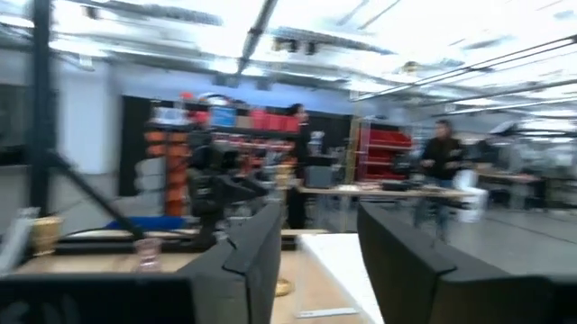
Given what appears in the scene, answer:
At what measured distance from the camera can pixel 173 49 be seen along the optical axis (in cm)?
452.1

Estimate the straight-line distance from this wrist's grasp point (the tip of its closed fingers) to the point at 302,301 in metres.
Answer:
0.46

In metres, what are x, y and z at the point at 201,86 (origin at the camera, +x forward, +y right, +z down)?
(4.816, -1.466, -1.280)

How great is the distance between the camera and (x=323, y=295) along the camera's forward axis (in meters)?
0.55

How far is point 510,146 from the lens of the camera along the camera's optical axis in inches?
203.86

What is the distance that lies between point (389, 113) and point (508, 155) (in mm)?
2243

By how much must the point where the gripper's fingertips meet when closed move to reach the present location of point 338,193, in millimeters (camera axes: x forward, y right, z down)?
(2293, 388, 227)

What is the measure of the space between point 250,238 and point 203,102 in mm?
4927

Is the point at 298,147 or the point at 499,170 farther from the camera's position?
the point at 499,170

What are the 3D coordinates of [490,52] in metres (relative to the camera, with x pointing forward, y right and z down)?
(4.308, 2.995, -1.666)

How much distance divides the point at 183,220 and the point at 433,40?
405.9cm

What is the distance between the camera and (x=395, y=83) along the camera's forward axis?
5.12 metres

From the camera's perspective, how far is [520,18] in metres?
3.60

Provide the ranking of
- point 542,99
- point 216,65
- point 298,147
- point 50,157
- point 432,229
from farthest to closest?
1. point 542,99
2. point 216,65
3. point 432,229
4. point 298,147
5. point 50,157

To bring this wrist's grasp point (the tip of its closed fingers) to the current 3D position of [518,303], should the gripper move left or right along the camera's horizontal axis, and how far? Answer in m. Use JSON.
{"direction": "right", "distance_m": 0.021}

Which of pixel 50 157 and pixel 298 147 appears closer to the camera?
pixel 50 157

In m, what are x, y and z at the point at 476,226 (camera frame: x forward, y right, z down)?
(4.393, 2.830, 0.947)

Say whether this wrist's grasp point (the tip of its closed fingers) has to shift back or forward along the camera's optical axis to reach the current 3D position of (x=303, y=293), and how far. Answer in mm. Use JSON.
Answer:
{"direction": "forward", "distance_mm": 444}

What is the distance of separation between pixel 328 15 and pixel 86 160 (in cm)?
411.0

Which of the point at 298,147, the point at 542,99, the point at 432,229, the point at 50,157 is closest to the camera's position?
the point at 50,157

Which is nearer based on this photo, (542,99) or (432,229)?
(432,229)

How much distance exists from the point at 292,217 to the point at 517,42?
4.14 m

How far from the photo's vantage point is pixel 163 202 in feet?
8.55

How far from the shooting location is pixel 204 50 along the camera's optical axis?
15.192 ft

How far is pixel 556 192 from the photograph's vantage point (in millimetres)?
5048

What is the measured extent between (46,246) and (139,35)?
475.0cm

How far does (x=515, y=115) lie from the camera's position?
5184 millimetres
